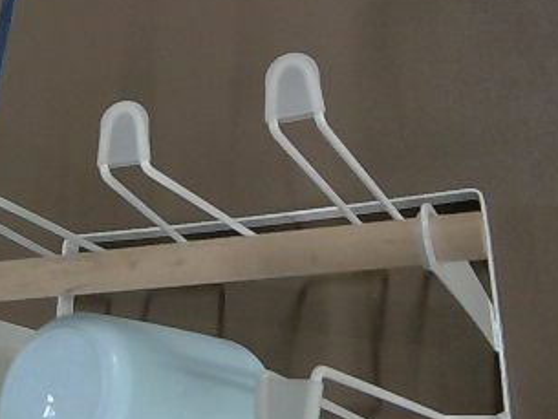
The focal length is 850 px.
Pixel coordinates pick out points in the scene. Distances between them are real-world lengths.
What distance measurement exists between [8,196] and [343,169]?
20.9 centimetres

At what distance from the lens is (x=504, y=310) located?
0.395m

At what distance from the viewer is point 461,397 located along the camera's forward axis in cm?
39.0

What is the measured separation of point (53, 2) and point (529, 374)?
364 millimetres

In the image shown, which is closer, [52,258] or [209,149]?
[52,258]

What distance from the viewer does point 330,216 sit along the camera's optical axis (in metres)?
0.435

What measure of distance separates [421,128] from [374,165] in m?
0.030

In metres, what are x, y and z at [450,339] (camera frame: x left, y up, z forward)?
(-0.079, -0.060, 0.398)

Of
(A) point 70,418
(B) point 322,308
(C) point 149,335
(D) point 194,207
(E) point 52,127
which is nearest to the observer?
(A) point 70,418

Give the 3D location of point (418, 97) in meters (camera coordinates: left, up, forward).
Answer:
(-0.072, 0.058, 0.437)

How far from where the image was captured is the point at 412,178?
42.6 centimetres

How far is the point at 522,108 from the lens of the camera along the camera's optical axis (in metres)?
0.418

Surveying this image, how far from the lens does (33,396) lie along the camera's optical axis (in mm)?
279

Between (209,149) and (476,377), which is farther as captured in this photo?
(209,149)

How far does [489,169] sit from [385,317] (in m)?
0.088

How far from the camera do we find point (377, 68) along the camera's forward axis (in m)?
0.450

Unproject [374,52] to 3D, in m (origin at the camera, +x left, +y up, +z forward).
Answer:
(-0.051, 0.085, 0.453)

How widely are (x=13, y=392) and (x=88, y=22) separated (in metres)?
0.302

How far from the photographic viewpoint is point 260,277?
255 millimetres

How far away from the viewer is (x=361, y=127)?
44.3 centimetres

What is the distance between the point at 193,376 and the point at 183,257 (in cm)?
5.5

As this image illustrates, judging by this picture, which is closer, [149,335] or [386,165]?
[149,335]

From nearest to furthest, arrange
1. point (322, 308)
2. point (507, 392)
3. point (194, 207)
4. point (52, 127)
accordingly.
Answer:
point (507, 392), point (322, 308), point (194, 207), point (52, 127)
